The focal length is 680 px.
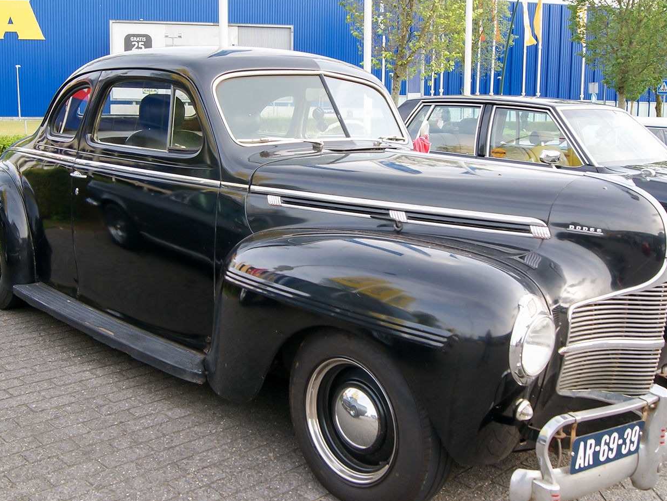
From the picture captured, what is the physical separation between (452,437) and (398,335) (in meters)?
0.39

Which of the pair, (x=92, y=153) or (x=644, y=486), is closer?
(x=644, y=486)

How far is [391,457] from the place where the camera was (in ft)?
8.42

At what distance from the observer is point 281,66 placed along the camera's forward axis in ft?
12.4

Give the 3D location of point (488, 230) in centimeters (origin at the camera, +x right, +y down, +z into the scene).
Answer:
(64, -8, 281)

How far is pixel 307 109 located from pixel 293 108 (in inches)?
3.1

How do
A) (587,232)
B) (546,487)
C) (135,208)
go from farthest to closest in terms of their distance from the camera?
(135,208) → (587,232) → (546,487)

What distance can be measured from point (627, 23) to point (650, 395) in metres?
21.5

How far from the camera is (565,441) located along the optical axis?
2591mm

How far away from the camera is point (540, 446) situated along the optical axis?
2186 millimetres

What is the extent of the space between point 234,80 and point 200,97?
0.22 meters

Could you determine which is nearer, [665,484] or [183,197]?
[665,484]

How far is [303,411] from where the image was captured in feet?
9.31

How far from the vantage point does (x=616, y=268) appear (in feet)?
8.69

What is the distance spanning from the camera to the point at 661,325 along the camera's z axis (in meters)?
2.70

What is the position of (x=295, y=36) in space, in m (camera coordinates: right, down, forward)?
(-2.05, -11.48, 36.48)

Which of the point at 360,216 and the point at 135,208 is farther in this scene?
the point at 135,208

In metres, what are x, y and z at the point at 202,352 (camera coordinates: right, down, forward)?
(-0.68, 0.53, 3.53)

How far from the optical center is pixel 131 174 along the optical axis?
12.6 feet

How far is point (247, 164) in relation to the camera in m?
3.43

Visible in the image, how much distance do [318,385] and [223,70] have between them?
5.86 feet

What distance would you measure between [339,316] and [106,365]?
2222 millimetres

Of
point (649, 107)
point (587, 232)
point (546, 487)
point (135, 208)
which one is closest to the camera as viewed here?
point (546, 487)
